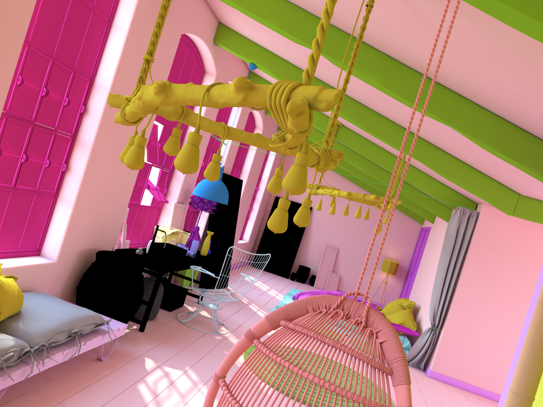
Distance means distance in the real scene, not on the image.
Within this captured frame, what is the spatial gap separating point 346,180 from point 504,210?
808 centimetres

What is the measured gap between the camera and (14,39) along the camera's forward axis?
3309mm

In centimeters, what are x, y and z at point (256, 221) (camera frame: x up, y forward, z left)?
(-35, 1340, 43)

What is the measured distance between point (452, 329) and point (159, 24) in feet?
21.6

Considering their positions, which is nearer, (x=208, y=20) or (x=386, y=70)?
(x=386, y=70)

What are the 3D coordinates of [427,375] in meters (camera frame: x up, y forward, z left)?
(-2.70, 7.59, -2.51)

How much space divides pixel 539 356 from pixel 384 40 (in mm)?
2698

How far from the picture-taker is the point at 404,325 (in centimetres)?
919

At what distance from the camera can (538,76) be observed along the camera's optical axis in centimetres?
308

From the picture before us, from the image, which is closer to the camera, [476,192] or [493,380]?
[476,192]

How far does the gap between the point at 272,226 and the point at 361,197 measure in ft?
17.1

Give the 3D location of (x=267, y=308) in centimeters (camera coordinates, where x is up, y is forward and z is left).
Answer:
(-188, 889, 8)

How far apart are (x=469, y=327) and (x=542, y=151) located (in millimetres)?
4331

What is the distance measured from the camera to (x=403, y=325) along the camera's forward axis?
9189mm

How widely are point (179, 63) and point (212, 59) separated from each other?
2.20 ft

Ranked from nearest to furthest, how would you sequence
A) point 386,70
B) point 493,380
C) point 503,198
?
1. point 386,70
2. point 503,198
3. point 493,380

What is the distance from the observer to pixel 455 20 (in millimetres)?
3050

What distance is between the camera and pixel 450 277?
7.70 m

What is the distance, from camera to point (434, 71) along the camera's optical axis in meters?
3.96

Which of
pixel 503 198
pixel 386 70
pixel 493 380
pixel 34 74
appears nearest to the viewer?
pixel 34 74

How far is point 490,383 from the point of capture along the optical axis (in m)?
7.39

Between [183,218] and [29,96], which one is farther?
[183,218]

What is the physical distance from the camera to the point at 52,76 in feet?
13.4
